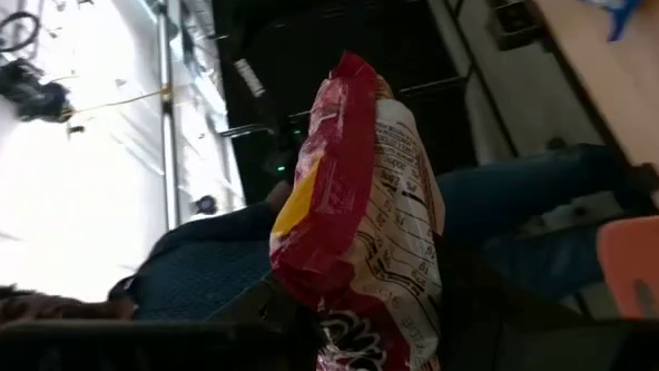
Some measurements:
From where the picture was taken, the red-brown packet at x=346, y=319 is about 0.07 meters away.
In this photo, of pixel x=104, y=91 and pixel x=350, y=270, the more distant one is pixel x=104, y=91.
Pixel x=149, y=147 has a depth from the camera of 3.35 meters.
The camera is separated from pixel x=89, y=167 by 2.80 meters.
The estimated depth of pixel x=497, y=301 from the camera is 0.06 meters.
